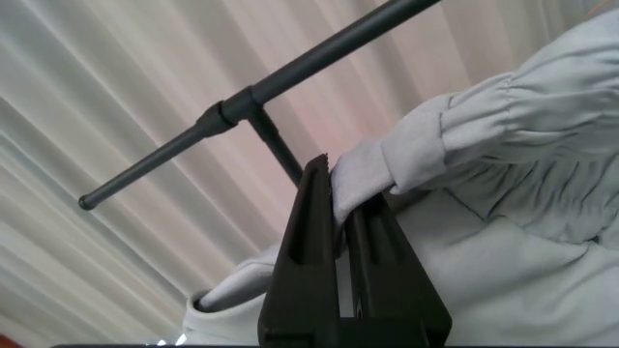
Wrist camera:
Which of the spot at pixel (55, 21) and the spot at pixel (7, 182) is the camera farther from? The spot at pixel (7, 182).
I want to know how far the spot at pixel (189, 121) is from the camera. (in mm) 1224 millimetres.
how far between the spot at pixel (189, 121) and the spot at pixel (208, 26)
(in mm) 376 millimetres.
